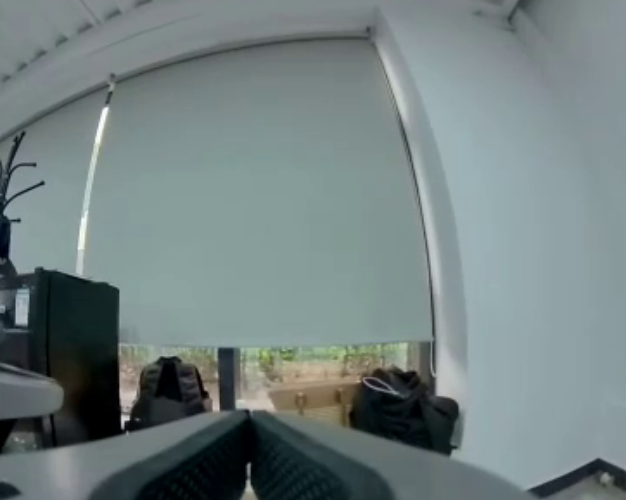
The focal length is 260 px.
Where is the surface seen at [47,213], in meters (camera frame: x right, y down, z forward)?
(-1.663, -0.293, 1.147)

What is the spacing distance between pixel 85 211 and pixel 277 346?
1329mm

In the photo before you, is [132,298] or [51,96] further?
[51,96]

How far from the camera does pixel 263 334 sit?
41.49 inches

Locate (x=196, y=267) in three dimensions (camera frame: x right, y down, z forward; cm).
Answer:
(-52.7, 7.3, 110.6)

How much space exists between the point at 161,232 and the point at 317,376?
107.2cm

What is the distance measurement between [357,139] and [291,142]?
0.326m

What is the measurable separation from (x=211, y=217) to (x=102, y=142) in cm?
98.2

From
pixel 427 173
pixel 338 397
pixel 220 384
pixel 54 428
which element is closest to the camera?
pixel 54 428

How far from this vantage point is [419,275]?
1.153 m

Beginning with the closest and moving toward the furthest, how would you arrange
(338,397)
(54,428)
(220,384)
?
(54,428) → (338,397) → (220,384)

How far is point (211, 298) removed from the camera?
1.077 meters

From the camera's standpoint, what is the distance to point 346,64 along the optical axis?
4.699ft

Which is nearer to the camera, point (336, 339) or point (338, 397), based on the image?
point (338, 397)

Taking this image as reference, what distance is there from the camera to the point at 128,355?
102.6 cm

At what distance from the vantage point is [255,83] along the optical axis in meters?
1.375

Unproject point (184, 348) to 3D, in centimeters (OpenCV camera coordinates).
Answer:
(-56.8, 44.2, 102.1)

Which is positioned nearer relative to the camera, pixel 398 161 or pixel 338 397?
pixel 338 397

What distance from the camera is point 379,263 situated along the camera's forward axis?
1155 mm

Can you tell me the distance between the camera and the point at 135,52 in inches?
52.18

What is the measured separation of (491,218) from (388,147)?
1.914ft

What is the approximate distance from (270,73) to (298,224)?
0.960m

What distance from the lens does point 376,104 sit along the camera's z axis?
4.472ft
